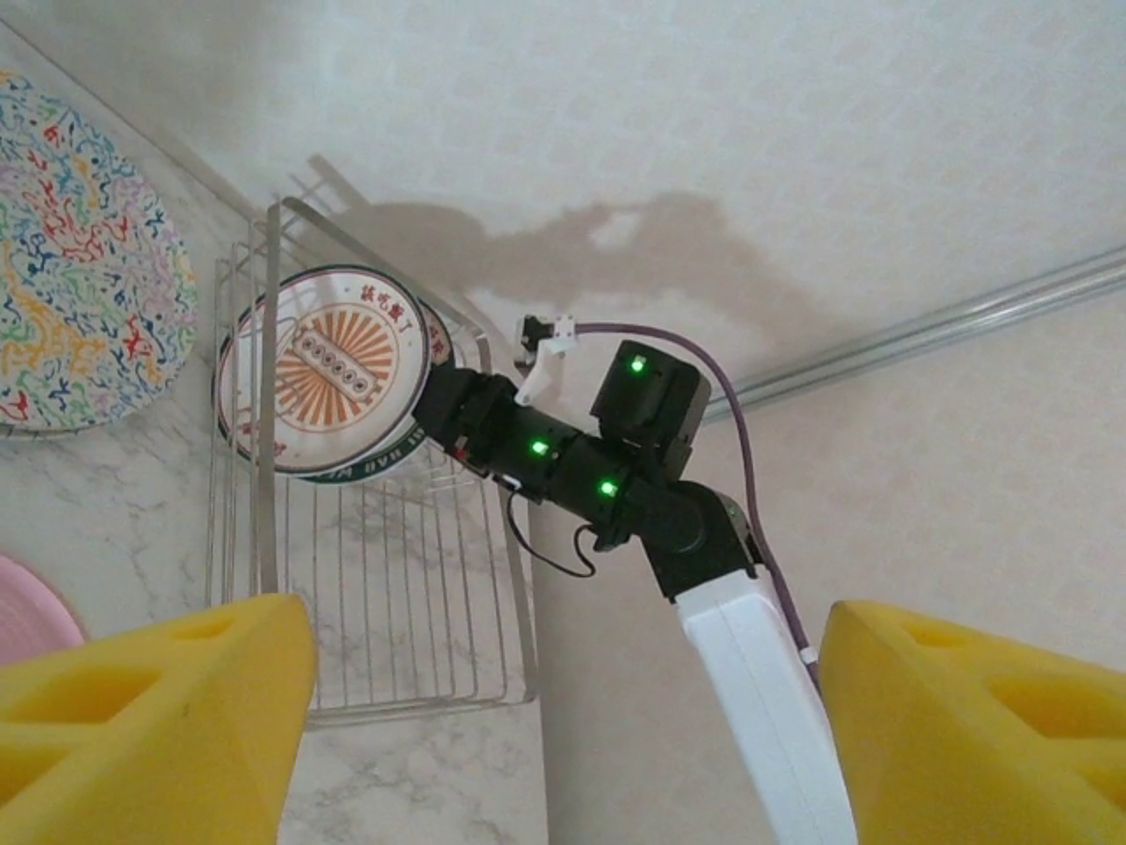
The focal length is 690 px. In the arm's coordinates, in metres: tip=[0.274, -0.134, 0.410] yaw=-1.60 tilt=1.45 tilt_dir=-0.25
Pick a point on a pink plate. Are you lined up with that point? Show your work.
Pink plate: pixel (37, 620)
Spot straight below the gripper: left of the image
Gap right in the image ≈ 0.085 m
Gap up in the image ≈ 0.139 m
Image right, in the arm's axes = (cos(yaw), sin(yaw)) = (cos(-1.60), sin(-1.60)) = (-0.029, -1.000)
Image up, in the arm's axes = (-sin(yaw), cos(yaw)) = (1.000, -0.029)
Move = gap right * image right + gap up * image up = 0.085 * (-0.029, -1.000) + 0.139 * (1.000, -0.029) = (0.137, -0.089) m
New position = tip + move = (0.274, -0.134) + (0.137, -0.089) = (0.411, -0.223) m
Distance to move = sqrt(0.137^2 + (-0.089)^2) = 0.163 m
Lined up (within 0.02 m)? 0.163 >= 0.02, so no
